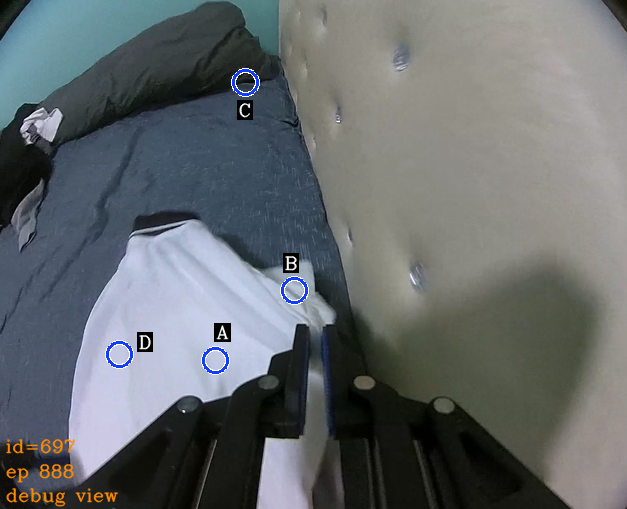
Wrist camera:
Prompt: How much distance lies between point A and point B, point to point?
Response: 0.074 metres

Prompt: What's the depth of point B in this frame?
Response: 0.183 metres

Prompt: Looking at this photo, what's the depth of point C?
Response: 0.604 metres

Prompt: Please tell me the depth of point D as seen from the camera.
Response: 0.153 metres

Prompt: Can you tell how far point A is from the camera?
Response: 0.150 metres

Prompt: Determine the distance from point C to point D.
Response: 0.730 metres

